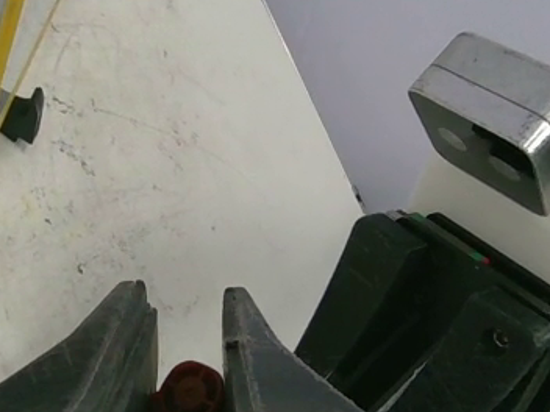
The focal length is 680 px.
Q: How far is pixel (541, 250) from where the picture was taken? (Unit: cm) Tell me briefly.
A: The camera is separated from pixel (541, 250) by 20.2 centimetres.
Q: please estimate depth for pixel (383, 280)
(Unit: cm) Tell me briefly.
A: The camera is separated from pixel (383, 280) by 20.8 centimetres.
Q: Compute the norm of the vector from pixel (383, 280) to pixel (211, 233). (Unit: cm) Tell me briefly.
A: Between pixel (383, 280) and pixel (211, 233), the distance is 28.3 centimetres.
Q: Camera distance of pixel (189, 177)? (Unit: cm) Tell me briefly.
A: Pixel (189, 177) lies at roughly 48.0 centimetres from the camera.
